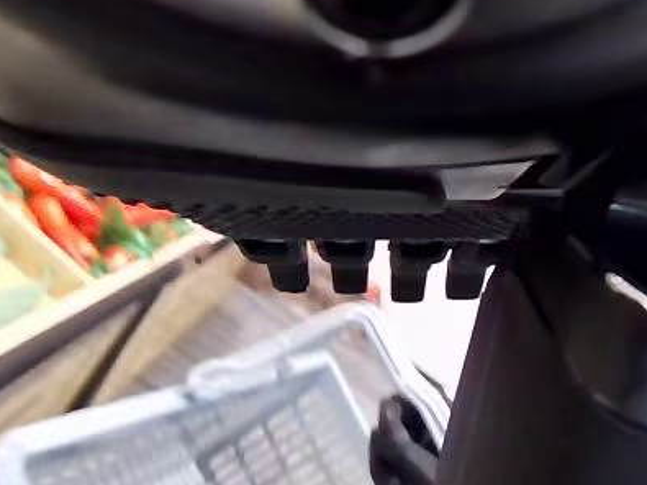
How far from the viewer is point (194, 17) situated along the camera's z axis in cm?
4.9

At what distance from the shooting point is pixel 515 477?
0.174 ft

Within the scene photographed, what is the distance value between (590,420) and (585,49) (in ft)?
0.12

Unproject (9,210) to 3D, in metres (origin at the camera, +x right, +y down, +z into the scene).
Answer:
(-0.363, -0.031, 0.634)

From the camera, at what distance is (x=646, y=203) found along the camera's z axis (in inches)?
2.05

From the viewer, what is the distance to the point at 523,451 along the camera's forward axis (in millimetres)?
52

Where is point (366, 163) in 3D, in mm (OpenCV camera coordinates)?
(5, -9, 60)

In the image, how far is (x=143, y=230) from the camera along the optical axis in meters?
0.82

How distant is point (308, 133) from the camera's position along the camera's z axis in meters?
0.06

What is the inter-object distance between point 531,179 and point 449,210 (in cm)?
1.5

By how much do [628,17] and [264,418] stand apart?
1.579ft

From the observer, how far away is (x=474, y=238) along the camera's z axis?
0.268ft

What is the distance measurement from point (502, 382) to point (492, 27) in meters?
0.04

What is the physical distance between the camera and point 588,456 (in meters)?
0.05

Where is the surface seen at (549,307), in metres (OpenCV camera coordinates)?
(0.025, 0.007, 0.052)

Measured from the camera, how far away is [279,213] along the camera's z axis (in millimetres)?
78

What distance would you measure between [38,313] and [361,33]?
1.955 feet

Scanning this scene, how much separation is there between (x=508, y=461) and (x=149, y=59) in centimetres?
5.7
